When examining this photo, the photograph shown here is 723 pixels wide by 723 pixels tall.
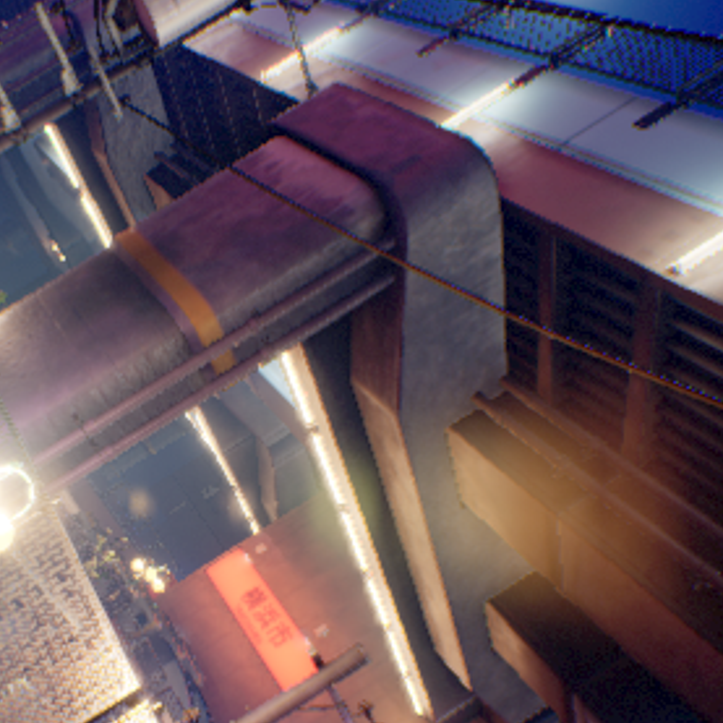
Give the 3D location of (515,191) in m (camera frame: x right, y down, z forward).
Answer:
(1.96, -2.21, 12.81)

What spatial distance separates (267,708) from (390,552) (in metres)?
10.7

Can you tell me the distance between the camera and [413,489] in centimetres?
1496

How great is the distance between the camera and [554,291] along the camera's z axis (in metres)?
13.0

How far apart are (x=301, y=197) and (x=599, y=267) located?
4.12 m

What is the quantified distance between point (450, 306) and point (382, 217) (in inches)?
69.0

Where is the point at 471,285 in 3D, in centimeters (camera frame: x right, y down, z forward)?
(147, -100, 1320)

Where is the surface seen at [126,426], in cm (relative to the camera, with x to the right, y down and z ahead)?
(-337, 93, 1162)

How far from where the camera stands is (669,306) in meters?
11.5

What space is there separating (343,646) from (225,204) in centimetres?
1759

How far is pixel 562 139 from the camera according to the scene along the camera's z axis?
13.4 m

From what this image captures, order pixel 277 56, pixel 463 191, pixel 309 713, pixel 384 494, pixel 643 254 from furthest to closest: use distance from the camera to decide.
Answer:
1. pixel 309 713
2. pixel 277 56
3. pixel 384 494
4. pixel 463 191
5. pixel 643 254

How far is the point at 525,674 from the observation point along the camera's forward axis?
60.1 ft

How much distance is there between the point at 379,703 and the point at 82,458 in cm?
1663

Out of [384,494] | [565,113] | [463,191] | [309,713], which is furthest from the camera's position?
[309,713]

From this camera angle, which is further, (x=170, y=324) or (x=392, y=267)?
(x=392, y=267)

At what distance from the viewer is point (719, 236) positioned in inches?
428

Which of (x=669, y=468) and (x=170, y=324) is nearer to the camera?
(x=170, y=324)

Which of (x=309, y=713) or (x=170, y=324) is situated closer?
(x=170, y=324)

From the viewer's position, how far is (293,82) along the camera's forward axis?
17.5 m

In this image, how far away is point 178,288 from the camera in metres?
11.8

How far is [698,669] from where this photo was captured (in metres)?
11.5

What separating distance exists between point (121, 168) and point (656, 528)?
17.7 meters
